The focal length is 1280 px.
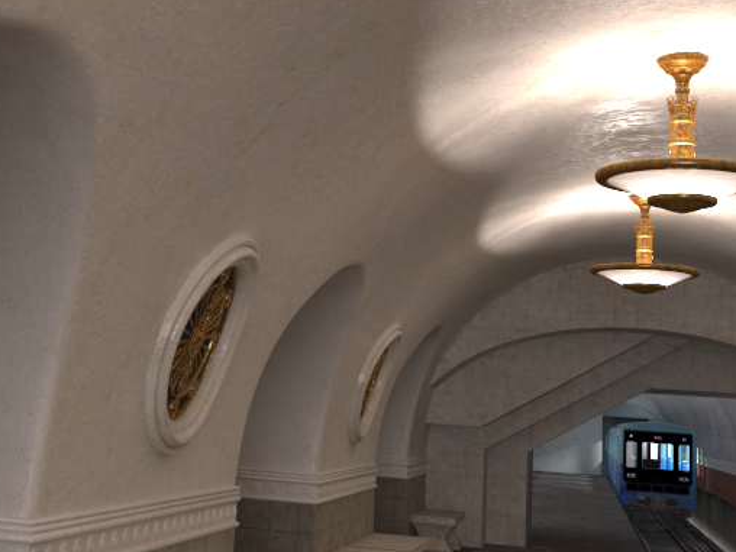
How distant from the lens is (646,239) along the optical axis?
12643 millimetres

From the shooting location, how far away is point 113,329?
5.70 metres

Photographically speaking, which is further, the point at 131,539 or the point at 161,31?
the point at 131,539

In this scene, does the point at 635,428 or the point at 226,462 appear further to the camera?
the point at 635,428

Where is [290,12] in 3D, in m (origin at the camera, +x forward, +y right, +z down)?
(5.19, -0.31, -1.08)

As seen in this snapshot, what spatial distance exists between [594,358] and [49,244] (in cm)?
1393

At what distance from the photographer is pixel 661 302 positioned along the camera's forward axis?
56.6 feet

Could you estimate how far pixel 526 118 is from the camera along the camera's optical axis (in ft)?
29.3

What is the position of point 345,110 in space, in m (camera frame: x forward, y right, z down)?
(6.72, -0.12, -0.87)

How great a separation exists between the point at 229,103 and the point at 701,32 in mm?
3265

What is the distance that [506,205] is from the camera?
1174 centimetres

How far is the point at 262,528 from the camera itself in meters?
11.1

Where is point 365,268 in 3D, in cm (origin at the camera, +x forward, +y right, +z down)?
(1006, -2, -6)

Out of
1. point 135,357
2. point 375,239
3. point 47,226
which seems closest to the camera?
point 47,226

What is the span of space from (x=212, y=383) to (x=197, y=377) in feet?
0.36

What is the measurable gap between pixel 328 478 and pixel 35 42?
7965mm

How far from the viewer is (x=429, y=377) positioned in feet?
56.8

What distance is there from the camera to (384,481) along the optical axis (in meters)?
17.0

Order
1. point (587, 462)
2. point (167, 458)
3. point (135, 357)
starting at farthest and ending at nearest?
point (587, 462), point (167, 458), point (135, 357)

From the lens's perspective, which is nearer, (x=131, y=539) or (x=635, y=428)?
(x=131, y=539)

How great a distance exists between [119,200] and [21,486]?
4.08ft

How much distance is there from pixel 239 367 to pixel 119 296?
2.42m

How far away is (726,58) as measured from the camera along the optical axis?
7.97 m
